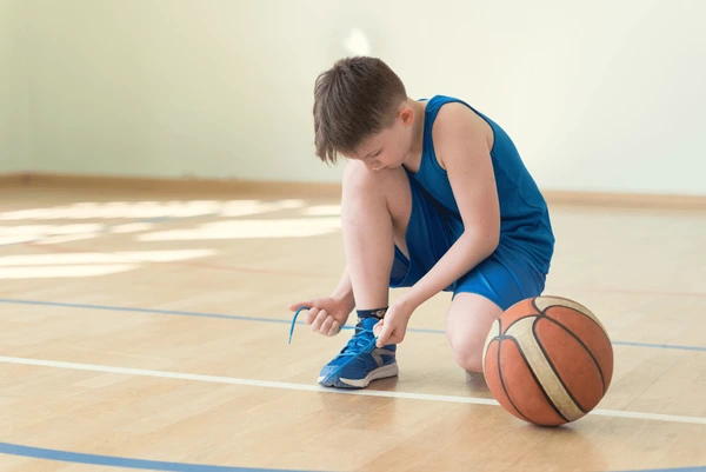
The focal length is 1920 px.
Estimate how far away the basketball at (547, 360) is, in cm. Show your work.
Edges: (482, 360), (613, 360)
Actual span ≈ 24.2 cm
Span in the image = 613 − 482 = 131 px
Distance from the camera = focal length × actual span ÷ span in the image = 1920 × 24.2 ÷ 131 = 354.7 cm
